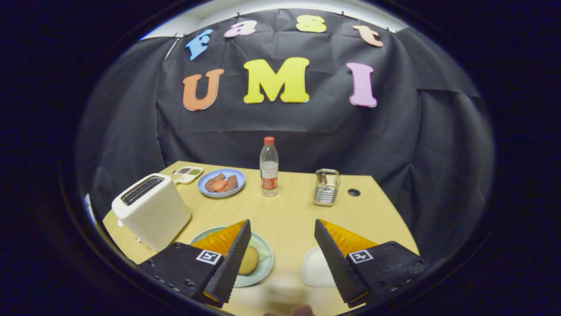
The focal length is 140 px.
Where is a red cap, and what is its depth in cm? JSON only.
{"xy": [269, 141], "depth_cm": 42.7}
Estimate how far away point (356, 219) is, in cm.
35.8
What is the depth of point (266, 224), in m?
0.362
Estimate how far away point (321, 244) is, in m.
0.107
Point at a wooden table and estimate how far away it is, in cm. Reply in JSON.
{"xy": [284, 215], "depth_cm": 40.2}
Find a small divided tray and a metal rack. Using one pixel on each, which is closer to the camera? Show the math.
Small divided tray: at (188, 174), depth ≈ 58.5 cm
Metal rack: at (327, 187), depth ≈ 42.7 cm
Comparison: 42.7 < 58.5
Closer to the camera: metal rack
